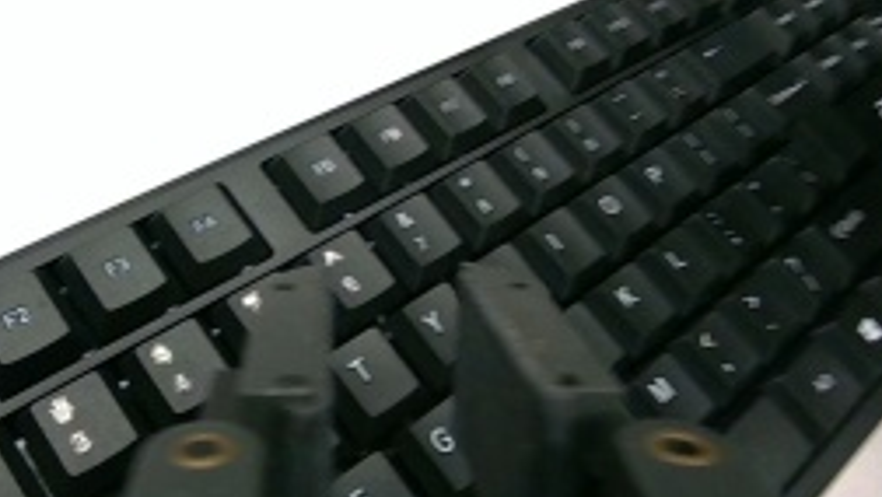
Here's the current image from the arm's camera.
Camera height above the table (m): 0.146
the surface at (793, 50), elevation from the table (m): 0.020
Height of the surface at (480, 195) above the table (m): 0.022
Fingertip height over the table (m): 0.049
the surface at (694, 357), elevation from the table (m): 0.020
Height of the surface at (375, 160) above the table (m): 0.022
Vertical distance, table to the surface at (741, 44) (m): 0.022
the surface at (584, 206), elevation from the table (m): 0.021
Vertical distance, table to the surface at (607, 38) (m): 0.024
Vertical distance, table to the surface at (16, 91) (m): 0.000
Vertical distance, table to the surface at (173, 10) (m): 0.000
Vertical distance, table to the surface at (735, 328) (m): 0.020
